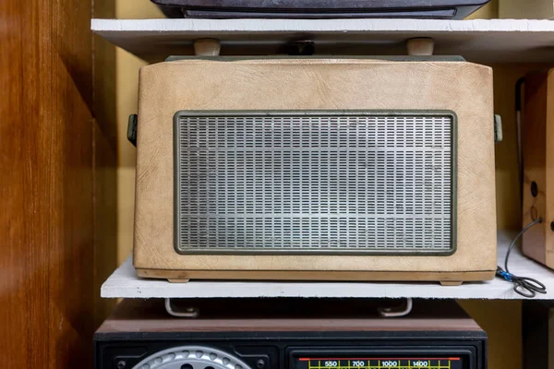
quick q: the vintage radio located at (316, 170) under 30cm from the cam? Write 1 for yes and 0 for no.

0

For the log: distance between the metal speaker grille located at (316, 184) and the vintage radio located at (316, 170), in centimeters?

1.1

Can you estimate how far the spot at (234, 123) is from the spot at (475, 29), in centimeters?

20.4

